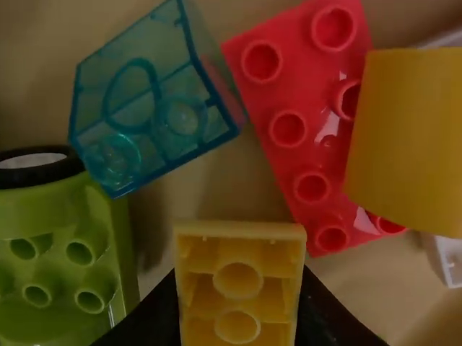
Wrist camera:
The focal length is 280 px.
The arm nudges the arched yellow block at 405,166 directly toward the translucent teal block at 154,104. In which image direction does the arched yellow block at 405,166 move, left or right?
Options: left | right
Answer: left
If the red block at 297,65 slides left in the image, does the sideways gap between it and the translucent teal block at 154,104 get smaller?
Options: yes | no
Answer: yes
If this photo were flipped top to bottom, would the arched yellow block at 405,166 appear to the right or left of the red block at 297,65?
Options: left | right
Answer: right
